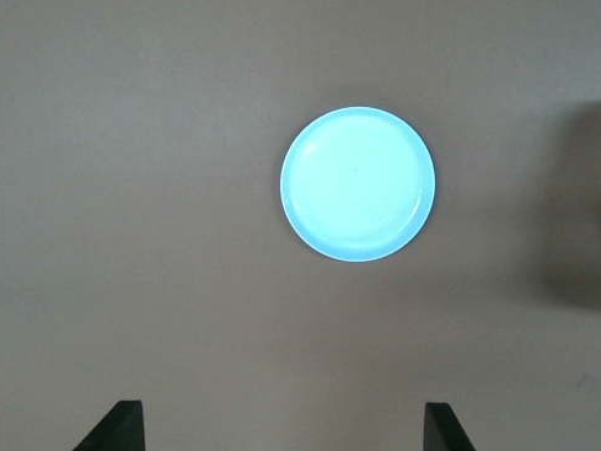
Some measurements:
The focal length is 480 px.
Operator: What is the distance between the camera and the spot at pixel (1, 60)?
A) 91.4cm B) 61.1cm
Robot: B
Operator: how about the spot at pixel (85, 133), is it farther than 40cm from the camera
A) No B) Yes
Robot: B
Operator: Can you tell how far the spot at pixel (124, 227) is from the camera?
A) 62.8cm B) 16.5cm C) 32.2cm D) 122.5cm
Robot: A
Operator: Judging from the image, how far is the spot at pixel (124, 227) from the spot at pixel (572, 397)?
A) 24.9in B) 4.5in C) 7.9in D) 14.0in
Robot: A
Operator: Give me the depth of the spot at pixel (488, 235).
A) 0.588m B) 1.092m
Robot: A
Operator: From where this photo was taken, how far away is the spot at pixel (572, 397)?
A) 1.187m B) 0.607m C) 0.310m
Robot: B
